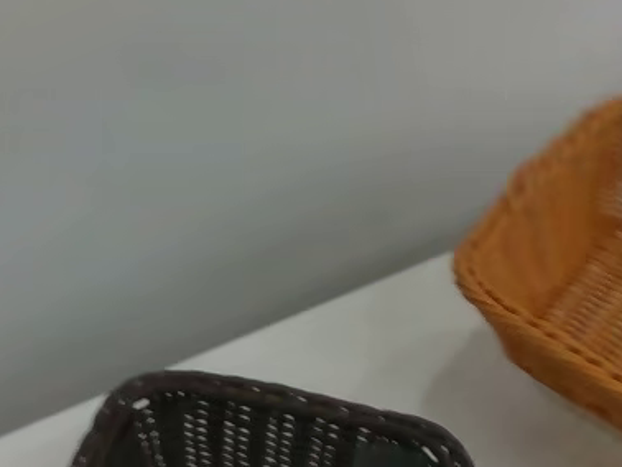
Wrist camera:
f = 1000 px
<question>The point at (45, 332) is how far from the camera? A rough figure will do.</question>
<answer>71cm</answer>
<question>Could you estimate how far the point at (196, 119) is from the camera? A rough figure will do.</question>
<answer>68cm</answer>
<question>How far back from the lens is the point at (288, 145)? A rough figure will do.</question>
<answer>74cm</answer>
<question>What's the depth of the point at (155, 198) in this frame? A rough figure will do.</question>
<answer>70cm</answer>
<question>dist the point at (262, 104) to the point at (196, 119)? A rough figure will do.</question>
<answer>5cm</answer>
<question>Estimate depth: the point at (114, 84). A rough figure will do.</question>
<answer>63cm</answer>
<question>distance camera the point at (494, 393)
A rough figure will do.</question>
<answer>70cm</answer>
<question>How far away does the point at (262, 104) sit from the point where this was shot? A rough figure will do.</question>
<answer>70cm</answer>
